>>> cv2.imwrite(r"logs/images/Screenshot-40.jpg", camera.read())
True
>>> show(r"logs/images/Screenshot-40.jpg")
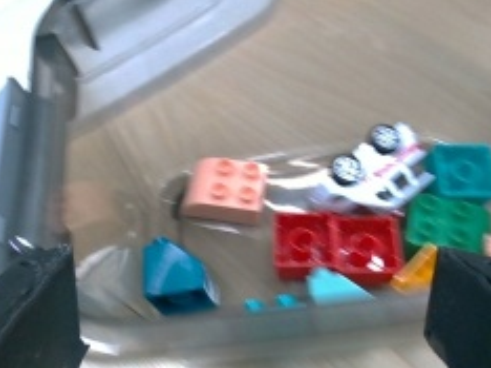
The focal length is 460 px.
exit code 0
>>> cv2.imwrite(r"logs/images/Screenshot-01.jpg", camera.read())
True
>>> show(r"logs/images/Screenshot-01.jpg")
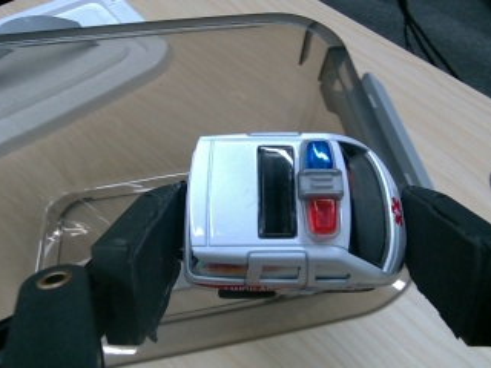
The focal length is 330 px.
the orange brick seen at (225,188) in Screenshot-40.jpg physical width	0.045 meters
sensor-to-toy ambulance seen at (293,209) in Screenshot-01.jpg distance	0.083 meters
